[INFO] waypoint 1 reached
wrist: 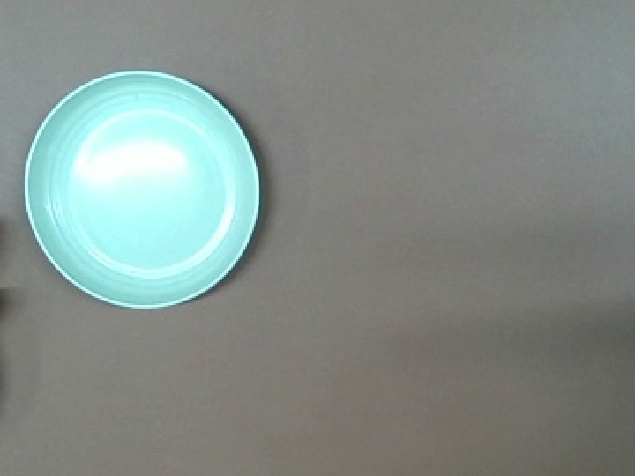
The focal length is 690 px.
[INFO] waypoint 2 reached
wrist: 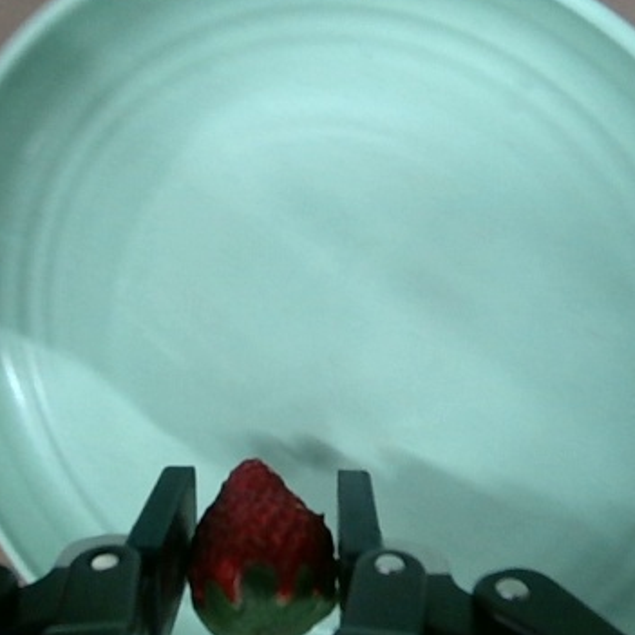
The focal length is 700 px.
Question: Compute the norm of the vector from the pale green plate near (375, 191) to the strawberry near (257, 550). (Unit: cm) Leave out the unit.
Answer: 7.8

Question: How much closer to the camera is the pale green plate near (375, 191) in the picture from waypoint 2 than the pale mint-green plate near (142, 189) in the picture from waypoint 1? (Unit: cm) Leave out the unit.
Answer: 43.4

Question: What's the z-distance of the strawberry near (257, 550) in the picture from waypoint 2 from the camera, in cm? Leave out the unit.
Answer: 13.2

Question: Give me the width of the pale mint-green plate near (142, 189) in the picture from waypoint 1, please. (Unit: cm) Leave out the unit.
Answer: 19.8

